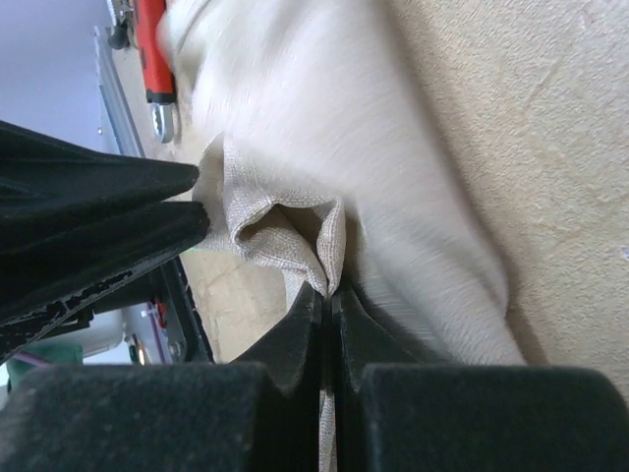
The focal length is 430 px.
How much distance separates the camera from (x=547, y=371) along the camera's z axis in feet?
0.108

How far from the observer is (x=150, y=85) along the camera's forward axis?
0.974ft

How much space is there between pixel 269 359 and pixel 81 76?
0.602 metres

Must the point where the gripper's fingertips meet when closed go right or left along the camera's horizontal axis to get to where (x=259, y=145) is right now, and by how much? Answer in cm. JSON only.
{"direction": "left", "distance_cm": 2.3}

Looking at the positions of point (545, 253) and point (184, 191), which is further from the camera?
point (184, 191)

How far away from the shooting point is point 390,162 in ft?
0.371

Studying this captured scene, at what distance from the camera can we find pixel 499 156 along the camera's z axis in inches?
3.73

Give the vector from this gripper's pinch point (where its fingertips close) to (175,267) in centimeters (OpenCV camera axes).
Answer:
(-13.1, 1.1, 24.4)

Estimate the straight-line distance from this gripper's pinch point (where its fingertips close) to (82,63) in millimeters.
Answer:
544

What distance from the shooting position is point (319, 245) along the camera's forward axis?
0.130 meters

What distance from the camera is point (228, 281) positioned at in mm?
277

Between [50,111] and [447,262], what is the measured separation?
63.6cm

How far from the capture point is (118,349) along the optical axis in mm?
813

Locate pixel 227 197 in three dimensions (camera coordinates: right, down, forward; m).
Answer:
(-0.029, -0.013, 0.145)

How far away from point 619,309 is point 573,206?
0.071 ft

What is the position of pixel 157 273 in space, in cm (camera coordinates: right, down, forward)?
(-14.6, 3.5, 40.3)

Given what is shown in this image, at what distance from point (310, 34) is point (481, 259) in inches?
3.21

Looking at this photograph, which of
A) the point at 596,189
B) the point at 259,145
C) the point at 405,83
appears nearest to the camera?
the point at 596,189

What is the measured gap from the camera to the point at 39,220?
9.8cm

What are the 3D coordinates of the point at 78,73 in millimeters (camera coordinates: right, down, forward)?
(-298, -205, 551)

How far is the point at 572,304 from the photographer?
0.086 meters

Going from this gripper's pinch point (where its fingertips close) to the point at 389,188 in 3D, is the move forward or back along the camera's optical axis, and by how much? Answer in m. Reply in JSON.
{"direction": "back", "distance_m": 0.036}

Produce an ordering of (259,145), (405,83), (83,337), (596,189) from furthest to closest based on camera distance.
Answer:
(83,337) → (259,145) → (405,83) → (596,189)

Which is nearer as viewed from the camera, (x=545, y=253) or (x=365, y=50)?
(x=545, y=253)

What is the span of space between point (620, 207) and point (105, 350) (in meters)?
0.854

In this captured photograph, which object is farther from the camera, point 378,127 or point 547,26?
point 378,127

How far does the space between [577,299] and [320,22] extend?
0.099 m
